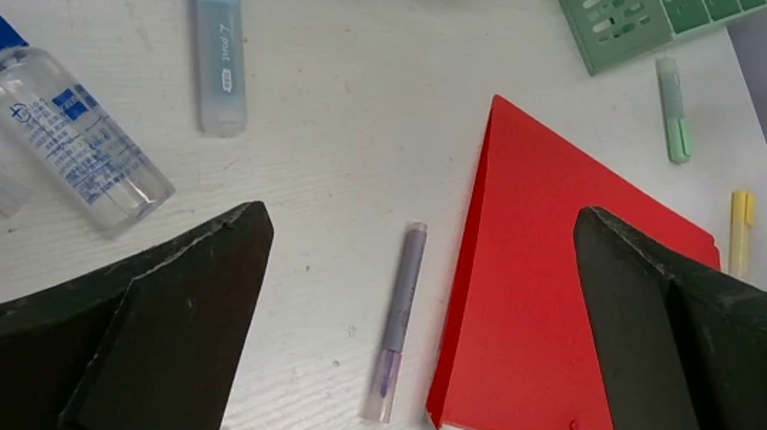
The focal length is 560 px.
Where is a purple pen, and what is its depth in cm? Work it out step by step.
Location: (397, 321)
Endpoints: (375, 420), (417, 223)
Size in the image = sqrt((417 - 375)**2 + (420 - 223)**2) = 201 px
Real size ~ 11.8 cm
Depth = focal length * real size / size in the image = 560 * 11.8 / 201 = 32.9 cm
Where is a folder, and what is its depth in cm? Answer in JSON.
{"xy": [565, 278], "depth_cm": 42.8}
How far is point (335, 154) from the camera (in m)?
0.347
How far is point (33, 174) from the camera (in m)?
0.250
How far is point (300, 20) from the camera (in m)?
0.356
